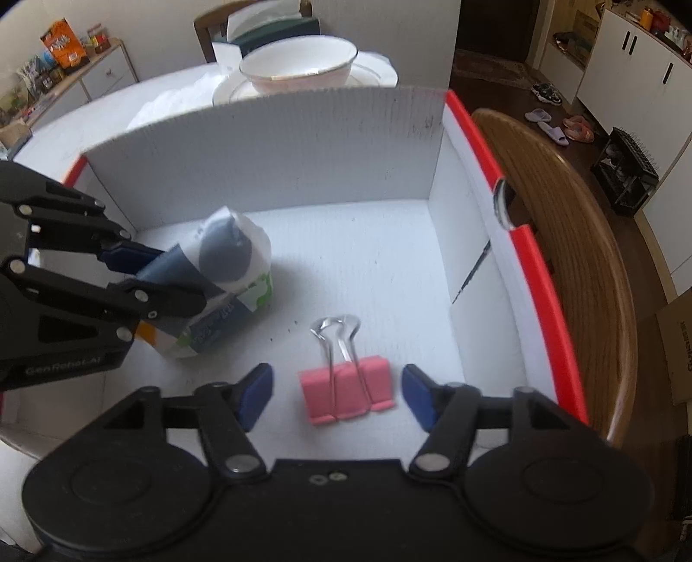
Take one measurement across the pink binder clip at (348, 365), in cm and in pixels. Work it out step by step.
Real size ≈ 4.9 cm
Endpoints: (299, 377), (381, 357)
Size in the image = √((381 - 299)² + (377 - 357)²) = 84 px
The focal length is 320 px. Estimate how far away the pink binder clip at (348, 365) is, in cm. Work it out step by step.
Distance = focal length · real size / size in the image = 320 · 4.9 / 84 = 18.7 cm
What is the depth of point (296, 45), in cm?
27.1
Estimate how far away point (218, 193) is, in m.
0.243
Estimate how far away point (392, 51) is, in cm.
93.7
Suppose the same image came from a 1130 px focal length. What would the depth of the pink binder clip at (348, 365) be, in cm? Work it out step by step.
Distance = focal length · real size / size in the image = 1130 · 4.9 / 84 = 65.9 cm
